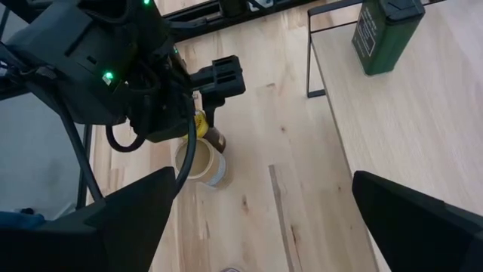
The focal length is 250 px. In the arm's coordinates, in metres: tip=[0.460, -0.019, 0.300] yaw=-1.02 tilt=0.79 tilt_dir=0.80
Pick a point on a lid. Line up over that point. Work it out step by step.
Lid: at (404, 12)
Where the gripper would land: (296, 223)
Error right in the picture ≈ 0.114 m
Error up in the picture ≈ 0.153 m
Picture right, in the arm's axes = (cos(yaw), sin(yaw)) = (cos(-1.02), sin(-1.02)) = (0.523, -0.852)
Picture up, in the arm's axes = (-sin(yaw), cos(yaw)) = (0.852, 0.523)
Move = error right × picture right + error up × picture up = 0.114 × (0.523, -0.852) + 0.153 × (0.852, 0.523) = (0.190, -0.017) m
Goal = tip + move = (0.460, -0.019) + (0.190, -0.017) = (0.650, -0.036) m
Length of the move = √(0.190² + (-0.017)²) = 0.191 m
Lined up before the move (within 0.02 m)? 0.191 ≥ 0.02, so no
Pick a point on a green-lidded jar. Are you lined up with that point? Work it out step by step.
Green-lidded jar: at (389, 17)
Where the gripper would land: (296, 223)
Error right in the picture ≈ 0.103 m
Error up in the picture ≈ 0.152 m
Picture right, in the arm's axes = (cos(yaw), sin(yaw)) = (cos(-1.02), sin(-1.02)) = (0.523, -0.852)
Picture up, in the arm's axes = (-sin(yaw), cos(yaw)) = (0.852, 0.523)
Move = error right × picture right + error up × picture up = 0.103 × (0.523, -0.852) + 0.152 × (0.852, 0.523) = (0.183, -0.008) m
Goal = tip + move = (0.460, -0.019) + (0.183, -0.008) = (0.643, -0.027) m
Length of the move = √(0.183² + (-0.008)²) = 0.183 m
Lined up (within 0.02 m)? 0.183 ≥ 0.02, so no
